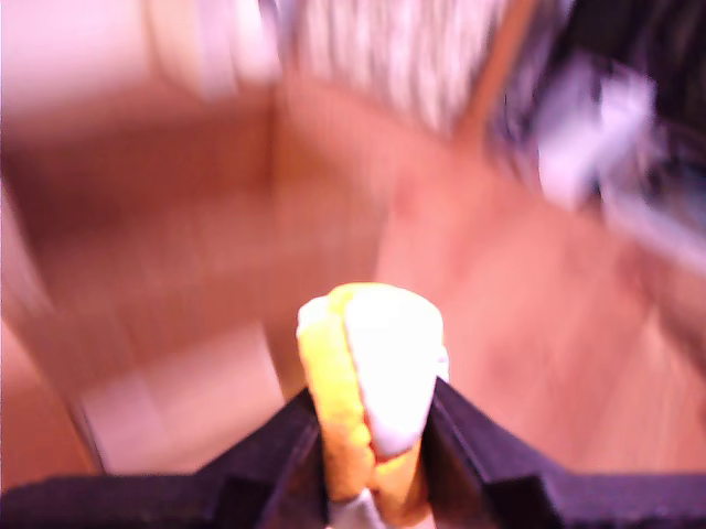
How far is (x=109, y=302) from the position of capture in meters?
0.180

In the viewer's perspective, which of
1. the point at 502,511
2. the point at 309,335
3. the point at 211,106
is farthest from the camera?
the point at 211,106

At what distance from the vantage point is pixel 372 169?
52.9 centimetres

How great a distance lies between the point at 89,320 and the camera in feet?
0.589

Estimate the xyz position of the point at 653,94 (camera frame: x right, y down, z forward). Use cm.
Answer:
(101.9, -59.9, 171.3)

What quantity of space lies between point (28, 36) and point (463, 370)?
0.563m

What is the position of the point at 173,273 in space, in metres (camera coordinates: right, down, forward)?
(-0.068, 0.002, 0.187)

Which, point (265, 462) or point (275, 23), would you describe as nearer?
point (265, 462)

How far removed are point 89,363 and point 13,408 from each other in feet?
0.517

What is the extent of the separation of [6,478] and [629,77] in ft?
6.368

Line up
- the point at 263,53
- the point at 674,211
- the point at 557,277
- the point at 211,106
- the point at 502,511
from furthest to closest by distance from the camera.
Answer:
the point at 674,211 > the point at 263,53 > the point at 557,277 > the point at 211,106 > the point at 502,511

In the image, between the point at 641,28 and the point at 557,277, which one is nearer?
the point at 557,277

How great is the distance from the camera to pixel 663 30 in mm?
1620

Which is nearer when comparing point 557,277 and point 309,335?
point 309,335

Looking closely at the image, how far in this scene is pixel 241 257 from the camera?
0.198 metres

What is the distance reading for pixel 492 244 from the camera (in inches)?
18.75

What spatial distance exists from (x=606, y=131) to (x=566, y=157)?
0.209 metres

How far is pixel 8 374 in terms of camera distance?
0.316m

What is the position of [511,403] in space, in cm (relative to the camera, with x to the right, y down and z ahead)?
(11.1, 9.7, 35.7)

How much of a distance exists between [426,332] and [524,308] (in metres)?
0.353

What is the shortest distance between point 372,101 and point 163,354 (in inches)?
19.50

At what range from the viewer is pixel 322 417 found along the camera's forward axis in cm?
9.6

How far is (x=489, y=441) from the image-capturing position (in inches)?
3.39
